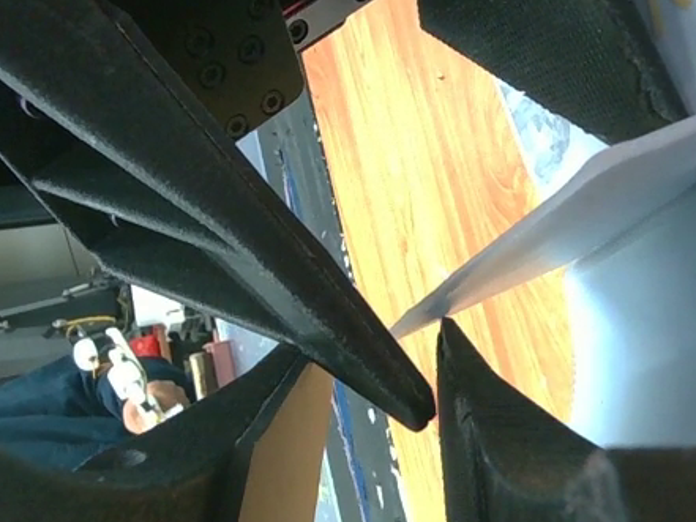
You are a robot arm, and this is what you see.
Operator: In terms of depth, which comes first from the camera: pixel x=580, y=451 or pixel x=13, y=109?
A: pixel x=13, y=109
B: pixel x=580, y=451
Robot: B: pixel x=580, y=451
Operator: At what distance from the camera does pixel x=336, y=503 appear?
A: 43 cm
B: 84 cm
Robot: A: 43 cm
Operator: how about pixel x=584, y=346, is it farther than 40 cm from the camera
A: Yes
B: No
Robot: B: No
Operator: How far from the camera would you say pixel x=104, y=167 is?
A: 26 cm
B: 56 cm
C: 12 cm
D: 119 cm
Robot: C: 12 cm
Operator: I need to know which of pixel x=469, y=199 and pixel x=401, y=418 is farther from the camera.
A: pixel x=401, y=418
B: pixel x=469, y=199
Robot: B: pixel x=469, y=199
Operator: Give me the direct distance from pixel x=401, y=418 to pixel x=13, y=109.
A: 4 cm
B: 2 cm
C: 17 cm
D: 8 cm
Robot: D: 8 cm
